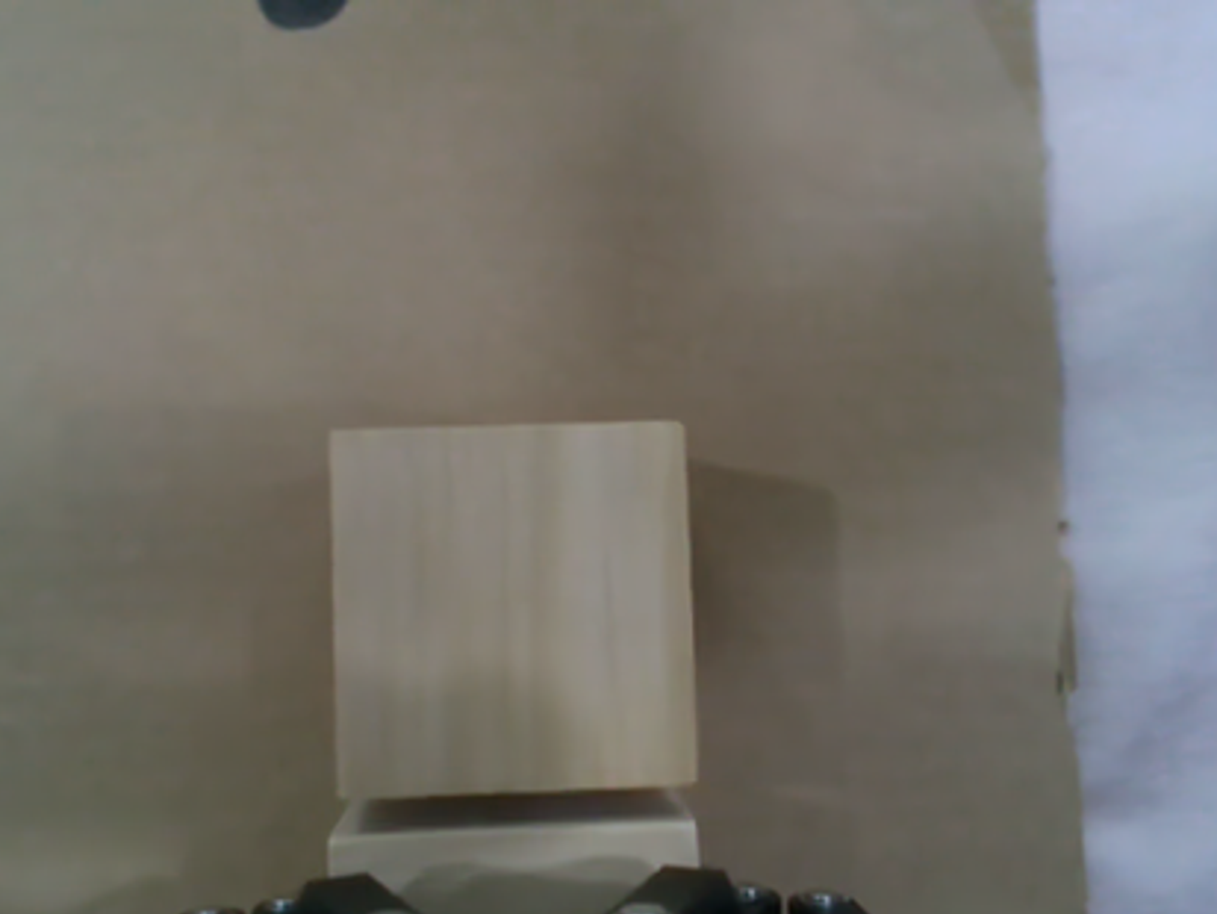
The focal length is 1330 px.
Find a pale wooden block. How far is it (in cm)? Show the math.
Pixel: (514, 605)
Opposite edges: (508, 429), (517, 791)
Size in the image = sqrt((517 - 508)^2 + (791 - 429)^2) = 362 px
True size: about 5.9 cm
Depth = focal length * true size / size in the image = 1330 * 5.9 / 362 = 21.7 cm
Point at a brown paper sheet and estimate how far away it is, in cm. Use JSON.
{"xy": [95, 246], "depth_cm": 27.6}
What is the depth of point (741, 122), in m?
0.284
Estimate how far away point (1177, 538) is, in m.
0.289
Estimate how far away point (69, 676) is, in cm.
27.3
